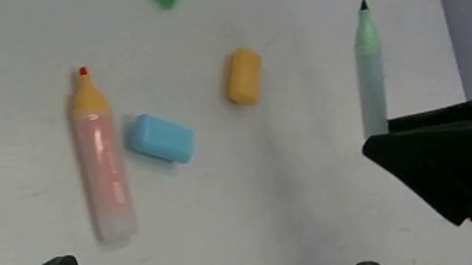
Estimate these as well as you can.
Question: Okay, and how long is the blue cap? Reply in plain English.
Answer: About 4 cm, I think.

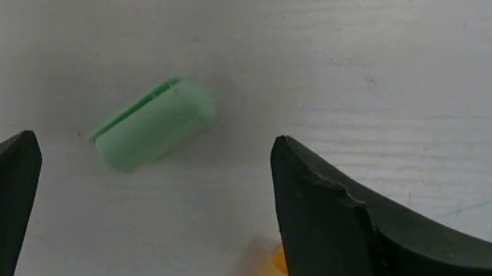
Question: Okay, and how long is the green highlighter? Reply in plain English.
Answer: About 4 cm, I think.

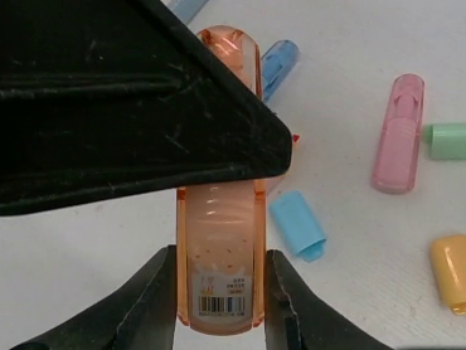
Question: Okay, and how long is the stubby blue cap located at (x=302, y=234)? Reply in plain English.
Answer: About 5 cm, I think.

